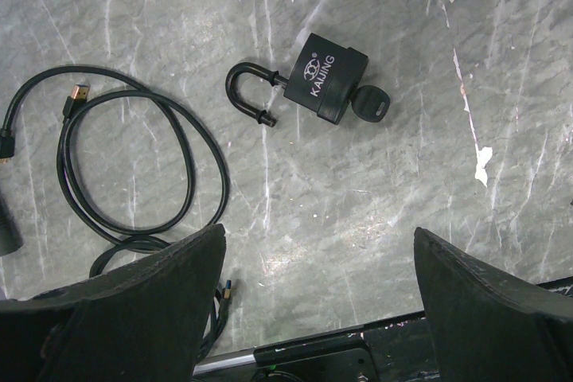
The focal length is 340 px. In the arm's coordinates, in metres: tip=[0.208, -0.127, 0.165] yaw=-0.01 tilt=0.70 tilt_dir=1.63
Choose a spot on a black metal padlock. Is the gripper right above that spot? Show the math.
Black metal padlock: at (320, 87)
Going straight down, the gripper lands at: (338, 179)
Gap right in the image ≈ -0.013 m
Gap up in the image ≈ 0.075 m
Image right, in the arm's axes = (cos(yaw), sin(yaw)) = (cos(-0.01), sin(-0.01)) = (1.000, -0.010)
Image up, in the arm's axes = (-sin(yaw), cos(yaw)) = (0.010, 1.000)
Move = gap right × image right + gap up × image up = -0.013 × (1.000, -0.010) + 0.075 × (0.010, 1.000) = (-0.012, 0.075) m
New position = tip + move = (0.208, -0.127) + (-0.012, 0.075) = (0.196, -0.052) m
Distance to move = √((-0.012)² + 0.075²) = 0.076 m
Lined up (within 0.02 m)? 0.076 ≥ 0.02, so no
